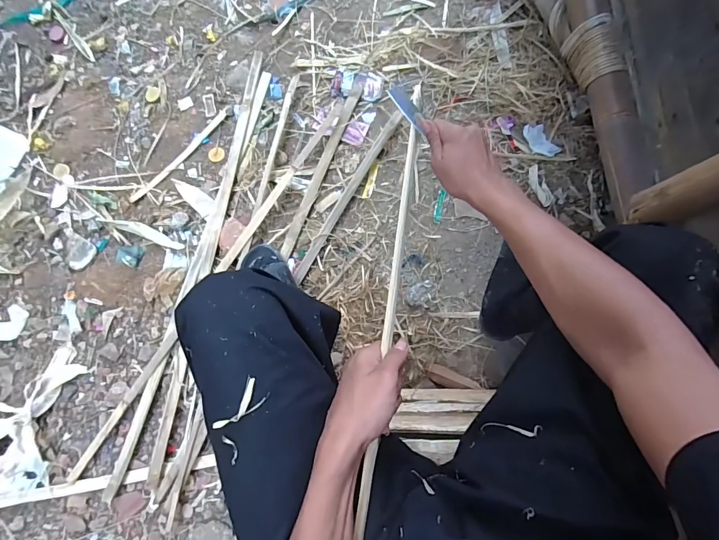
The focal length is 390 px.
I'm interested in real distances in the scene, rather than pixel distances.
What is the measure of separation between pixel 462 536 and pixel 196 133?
0.933 metres

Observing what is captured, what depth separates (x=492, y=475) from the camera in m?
0.397

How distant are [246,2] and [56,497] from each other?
1195mm

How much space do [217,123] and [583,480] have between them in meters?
0.952

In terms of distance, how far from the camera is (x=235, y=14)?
966 millimetres

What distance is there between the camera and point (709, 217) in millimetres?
559

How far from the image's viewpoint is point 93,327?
87.4cm

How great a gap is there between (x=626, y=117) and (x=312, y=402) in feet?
2.055

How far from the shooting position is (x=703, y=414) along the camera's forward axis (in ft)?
0.771

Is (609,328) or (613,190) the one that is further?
(613,190)

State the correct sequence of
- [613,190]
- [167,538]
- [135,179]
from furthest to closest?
[135,179]
[167,538]
[613,190]

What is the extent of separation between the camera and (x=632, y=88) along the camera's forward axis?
61.1cm

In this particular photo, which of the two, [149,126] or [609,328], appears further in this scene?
[149,126]

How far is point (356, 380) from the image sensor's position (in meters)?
0.376

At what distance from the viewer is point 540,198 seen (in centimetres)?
85.0

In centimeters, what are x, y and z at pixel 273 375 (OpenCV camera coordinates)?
(-7.8, 9.5, 35.7)

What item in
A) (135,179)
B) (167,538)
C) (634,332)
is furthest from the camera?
(135,179)

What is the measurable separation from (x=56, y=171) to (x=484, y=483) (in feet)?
3.564

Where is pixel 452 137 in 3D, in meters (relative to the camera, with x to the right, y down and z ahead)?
(0.112, -0.161, 0.478)

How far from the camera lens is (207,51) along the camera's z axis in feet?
3.144

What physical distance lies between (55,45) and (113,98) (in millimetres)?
211

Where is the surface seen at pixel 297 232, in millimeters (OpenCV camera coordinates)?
(-138, -84, 869)

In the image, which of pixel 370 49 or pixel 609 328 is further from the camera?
pixel 370 49
